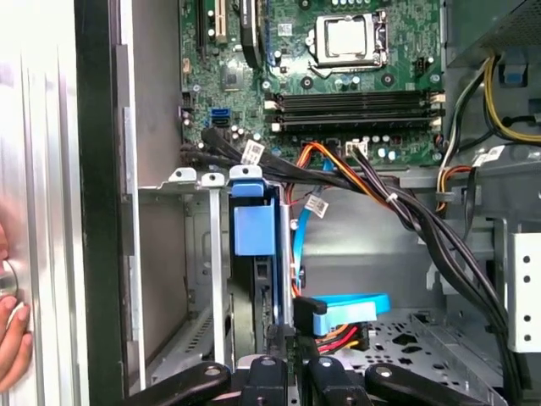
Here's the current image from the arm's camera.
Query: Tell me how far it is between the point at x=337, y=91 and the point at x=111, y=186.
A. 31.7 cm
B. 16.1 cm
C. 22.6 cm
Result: C
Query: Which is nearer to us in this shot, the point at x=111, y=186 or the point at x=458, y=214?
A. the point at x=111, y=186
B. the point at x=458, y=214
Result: A
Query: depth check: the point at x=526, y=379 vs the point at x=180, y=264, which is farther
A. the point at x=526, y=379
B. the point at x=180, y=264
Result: B
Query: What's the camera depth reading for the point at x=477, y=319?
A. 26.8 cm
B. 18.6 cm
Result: A
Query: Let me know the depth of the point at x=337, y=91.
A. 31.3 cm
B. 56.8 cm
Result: A
